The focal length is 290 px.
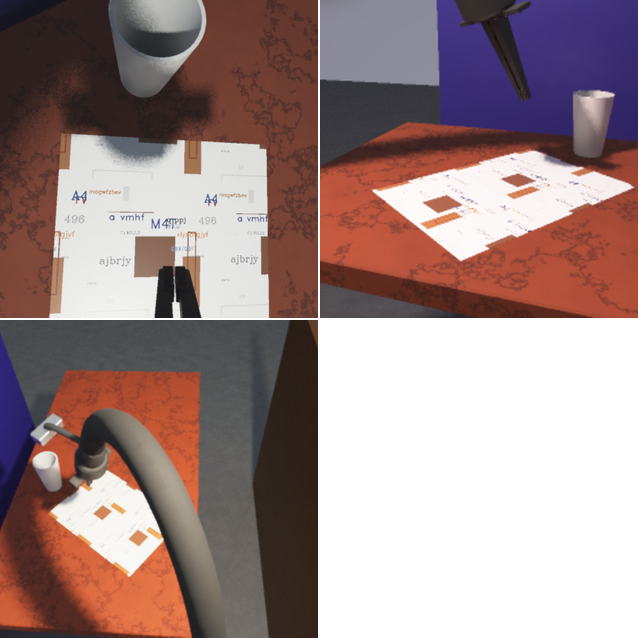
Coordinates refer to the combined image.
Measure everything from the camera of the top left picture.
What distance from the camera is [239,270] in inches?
11.33

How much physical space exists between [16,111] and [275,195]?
271 mm

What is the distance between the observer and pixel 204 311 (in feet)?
0.912

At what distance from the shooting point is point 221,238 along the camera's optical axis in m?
0.289

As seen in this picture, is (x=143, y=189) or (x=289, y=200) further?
(x=289, y=200)

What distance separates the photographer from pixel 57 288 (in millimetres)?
260

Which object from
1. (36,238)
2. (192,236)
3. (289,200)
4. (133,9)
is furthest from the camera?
(289,200)

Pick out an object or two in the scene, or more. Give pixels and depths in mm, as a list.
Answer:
- cup (153,31): 258 mm

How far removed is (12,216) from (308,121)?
0.317m

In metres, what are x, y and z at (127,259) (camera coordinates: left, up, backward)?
(0.030, -0.095, -0.272)

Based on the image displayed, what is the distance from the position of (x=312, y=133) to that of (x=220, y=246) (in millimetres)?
162

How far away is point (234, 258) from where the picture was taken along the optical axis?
0.946 ft

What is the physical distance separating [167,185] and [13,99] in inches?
6.59

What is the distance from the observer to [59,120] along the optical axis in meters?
0.278

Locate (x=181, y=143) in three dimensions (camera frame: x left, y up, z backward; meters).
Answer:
(-0.023, 0.015, -0.294)

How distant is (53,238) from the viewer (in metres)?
0.265

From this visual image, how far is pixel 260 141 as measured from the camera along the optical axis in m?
0.308
